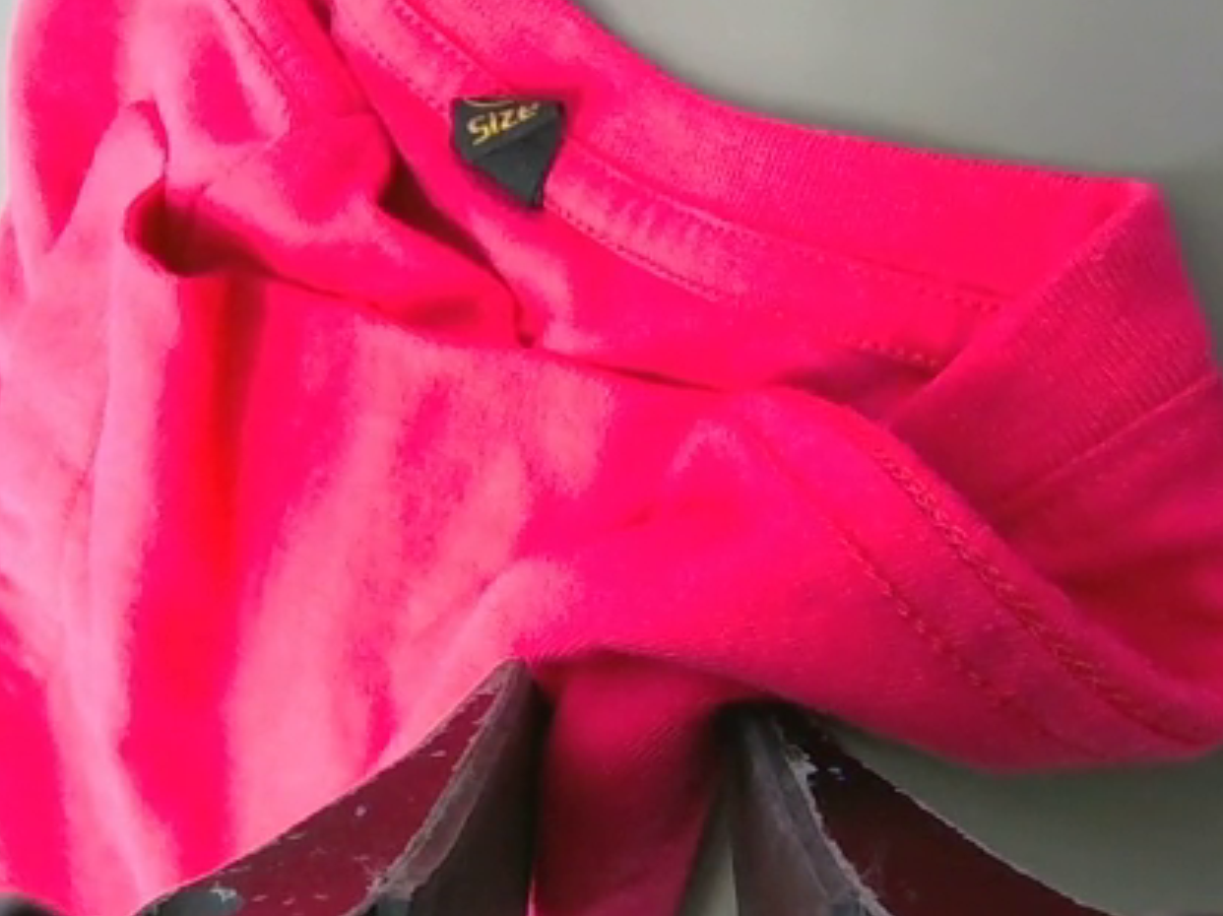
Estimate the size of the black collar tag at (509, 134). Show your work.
Physical span ≈ 1.3 cm
Edge pixels: (509, 98), (509, 199)
Apparent span = 199 - 98 = 101 px
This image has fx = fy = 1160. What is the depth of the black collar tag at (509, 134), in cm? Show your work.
Distance from the camera = focal length × physical span / apparent span = 1160 × 1.3 / 101 = 14.9 cm
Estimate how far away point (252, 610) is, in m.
0.17
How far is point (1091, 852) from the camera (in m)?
0.13
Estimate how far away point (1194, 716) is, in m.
0.11
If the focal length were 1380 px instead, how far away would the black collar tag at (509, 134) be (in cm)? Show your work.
Distance from the camera = focal length × physical span / apparent span = 1380 × 1.3 / 101 = 17.8 cm
